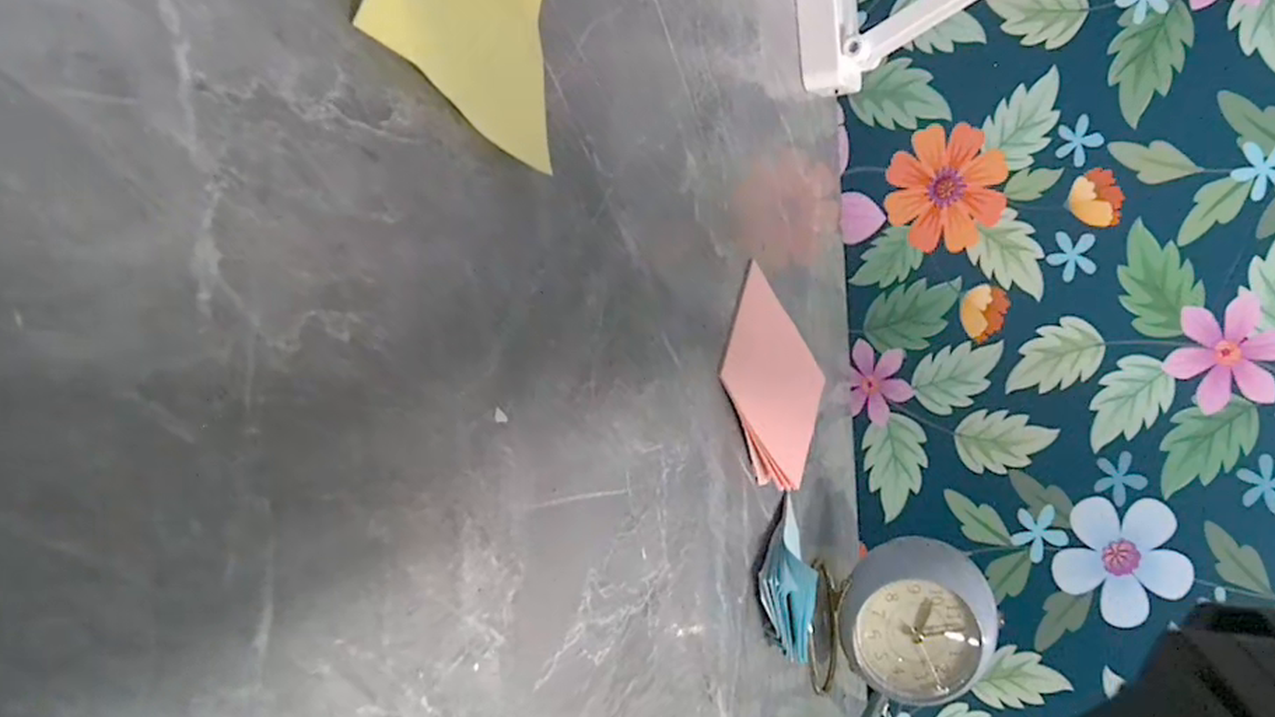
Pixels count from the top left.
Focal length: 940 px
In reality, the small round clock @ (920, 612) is 8.7 centimetres wide.
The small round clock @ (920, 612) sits 52.4 centimetres from the camera.
